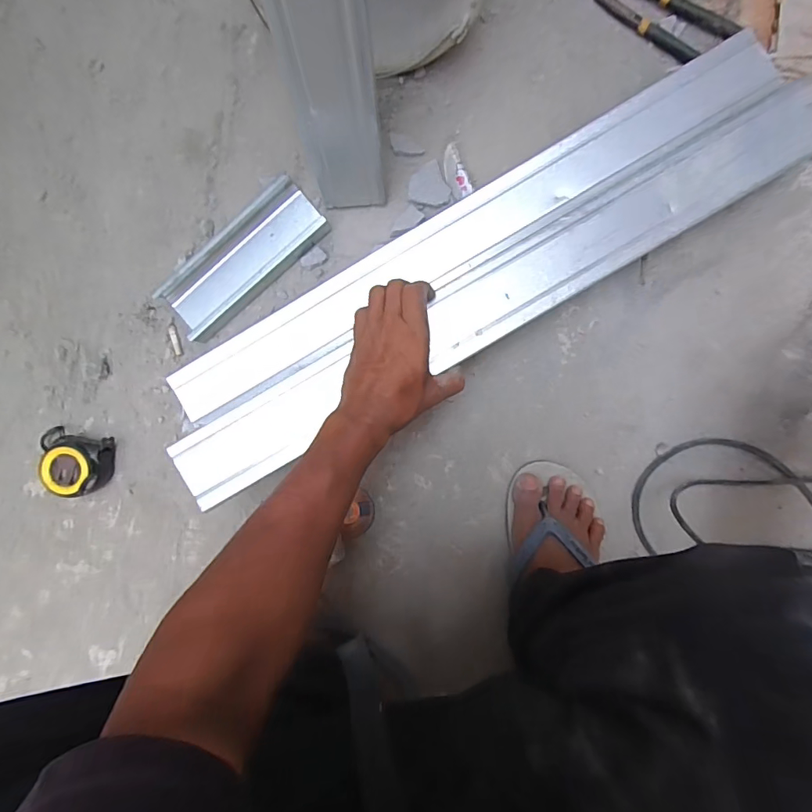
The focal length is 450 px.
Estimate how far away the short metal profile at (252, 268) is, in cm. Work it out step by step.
Opposite edges: (179, 317), (309, 200)
Real size ≈ 21.2 cm
Size in the image = √((309 - 179)² + (317 - 200)²) = 175 px
Distance = focal length · real size / size in the image = 450 · 21.2 / 175 = 54.5 cm
